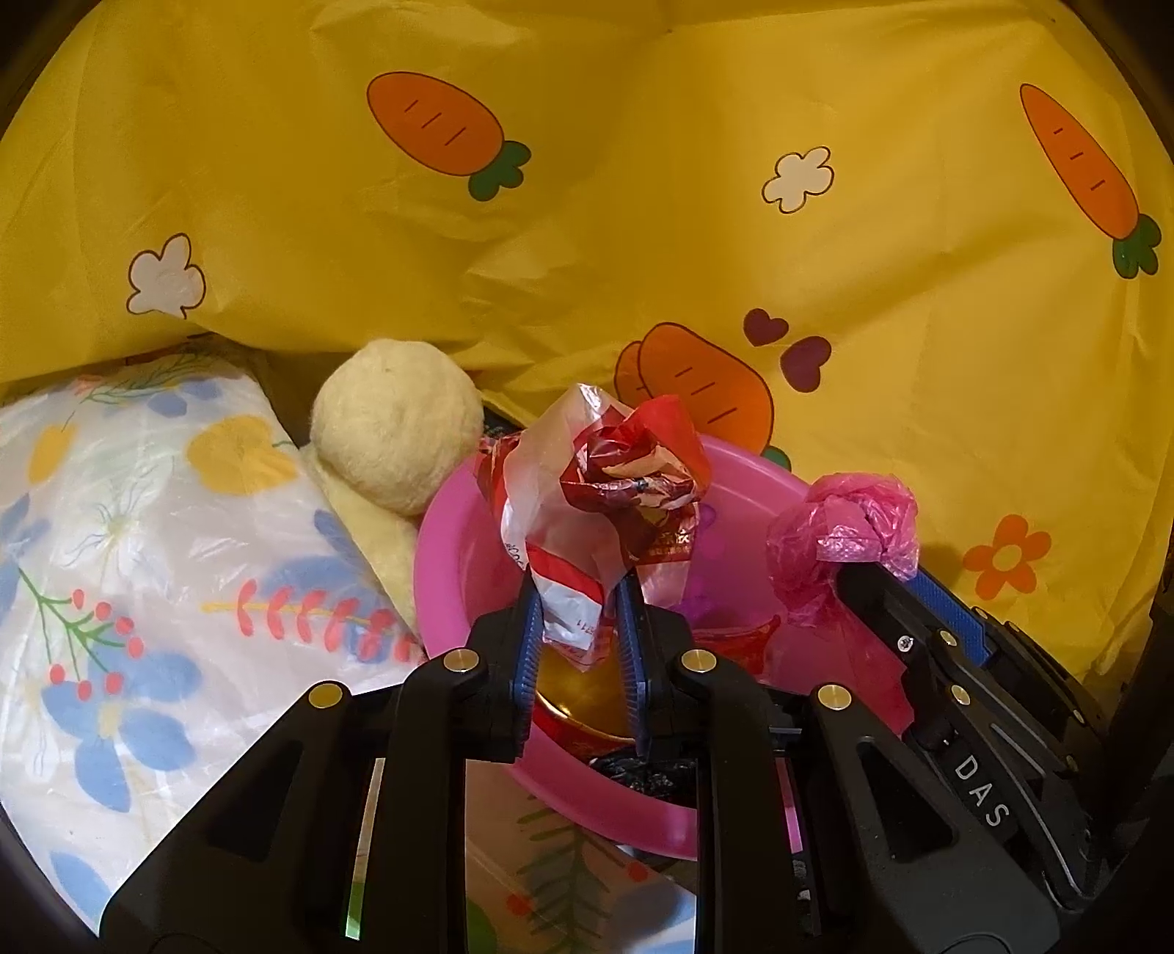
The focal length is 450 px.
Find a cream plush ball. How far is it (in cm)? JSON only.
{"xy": [397, 419], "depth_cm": 29.3}
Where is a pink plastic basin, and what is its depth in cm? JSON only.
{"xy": [470, 558], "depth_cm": 16.9}
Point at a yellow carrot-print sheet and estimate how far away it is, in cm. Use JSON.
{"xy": [878, 233], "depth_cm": 24.5}
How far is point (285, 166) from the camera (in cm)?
22.5
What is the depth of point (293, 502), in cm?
22.2
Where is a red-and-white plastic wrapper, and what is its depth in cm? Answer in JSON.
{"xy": [593, 494], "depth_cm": 9.8}
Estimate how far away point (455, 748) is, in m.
0.06
